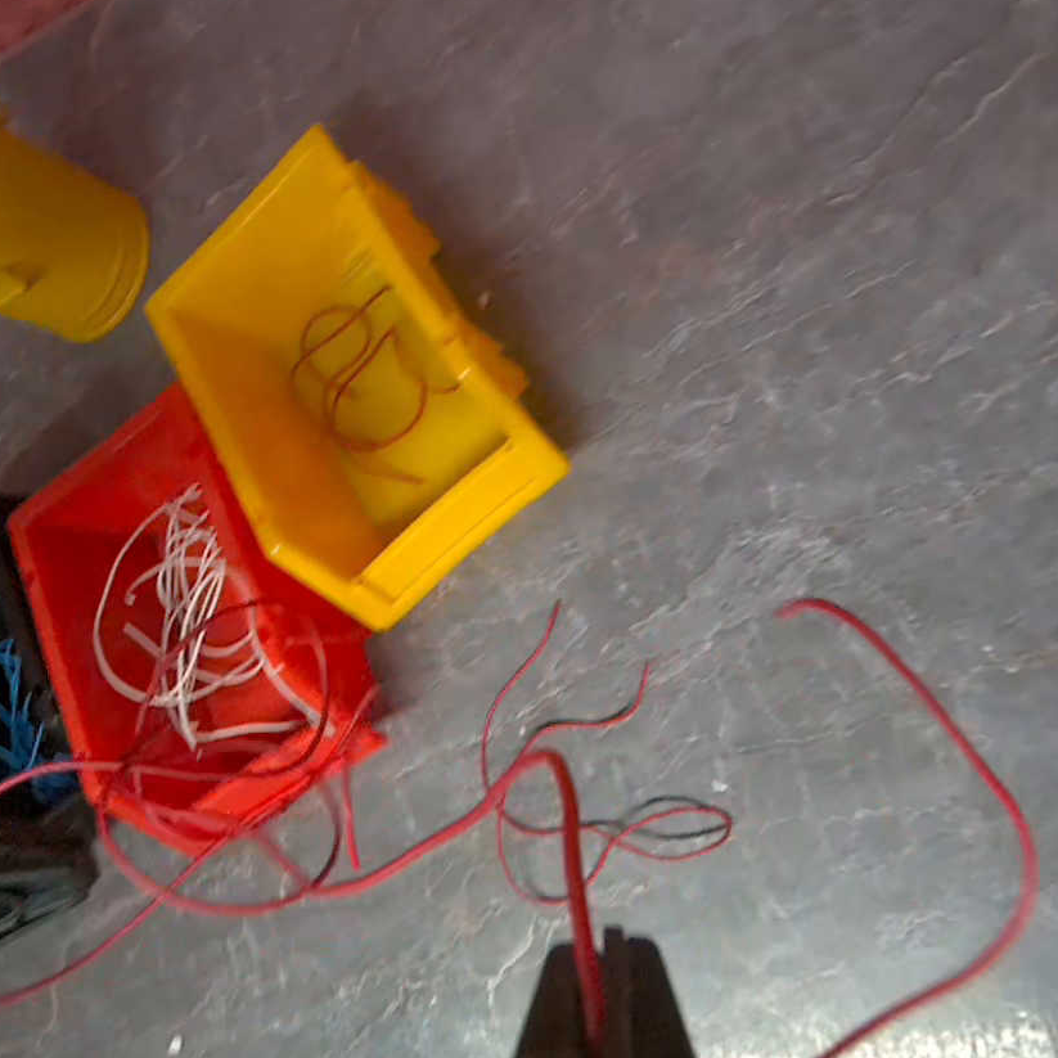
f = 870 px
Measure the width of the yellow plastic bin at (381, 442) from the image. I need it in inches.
Approximately 4.9 in.
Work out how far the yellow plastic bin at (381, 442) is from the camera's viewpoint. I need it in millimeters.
Roughly 451 mm from the viewpoint.
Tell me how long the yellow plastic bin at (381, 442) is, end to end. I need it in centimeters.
Around 18.3 cm long.
